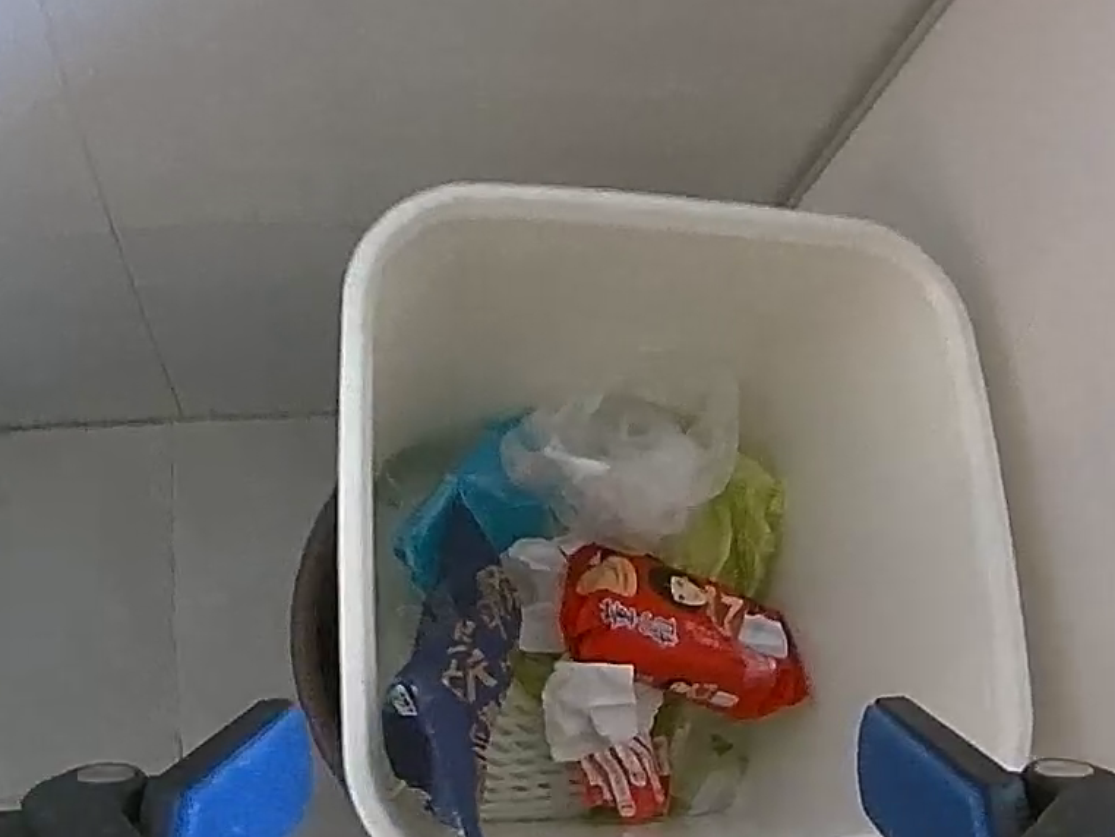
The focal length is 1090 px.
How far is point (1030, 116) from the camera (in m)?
0.344
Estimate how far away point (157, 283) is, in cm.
56.9
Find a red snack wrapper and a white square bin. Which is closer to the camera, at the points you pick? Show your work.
Red snack wrapper: at (681, 632), depth ≈ 40.5 cm
White square bin: at (973, 493), depth ≈ 35.4 cm
Compare the depths: 35.4 < 40.5
Answer: white square bin
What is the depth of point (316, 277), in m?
0.594
